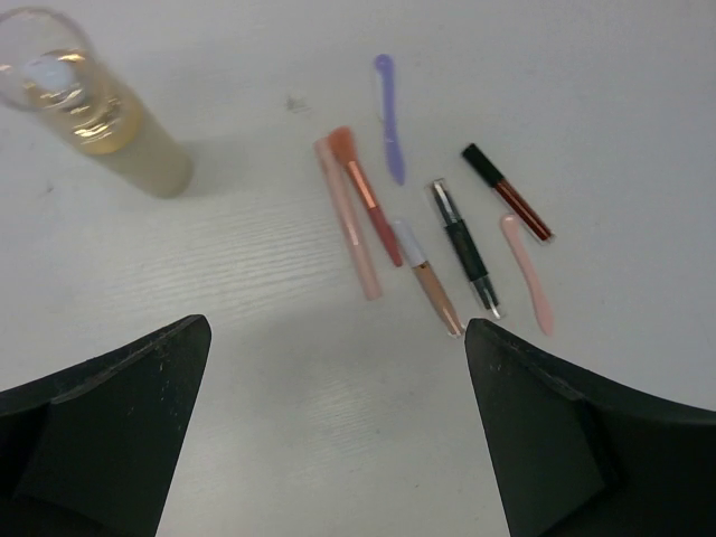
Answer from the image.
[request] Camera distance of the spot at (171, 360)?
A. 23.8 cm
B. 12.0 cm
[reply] B. 12.0 cm
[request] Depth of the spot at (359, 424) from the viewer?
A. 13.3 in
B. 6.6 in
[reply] A. 13.3 in
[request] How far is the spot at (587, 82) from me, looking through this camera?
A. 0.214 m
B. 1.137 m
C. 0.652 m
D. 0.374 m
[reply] D. 0.374 m
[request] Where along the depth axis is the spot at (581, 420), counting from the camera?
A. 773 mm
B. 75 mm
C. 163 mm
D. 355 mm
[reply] B. 75 mm
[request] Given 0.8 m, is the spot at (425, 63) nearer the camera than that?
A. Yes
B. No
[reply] A. Yes
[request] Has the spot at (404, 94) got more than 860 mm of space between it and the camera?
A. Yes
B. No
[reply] B. No
